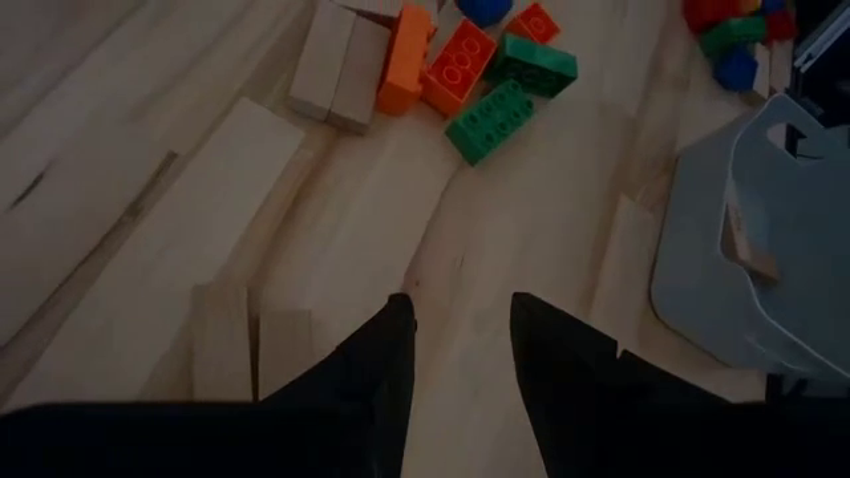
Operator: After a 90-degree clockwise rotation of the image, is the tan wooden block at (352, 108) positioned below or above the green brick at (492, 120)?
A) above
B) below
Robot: A)
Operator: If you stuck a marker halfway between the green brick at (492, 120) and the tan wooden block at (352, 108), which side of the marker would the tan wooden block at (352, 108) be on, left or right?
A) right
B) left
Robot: B)
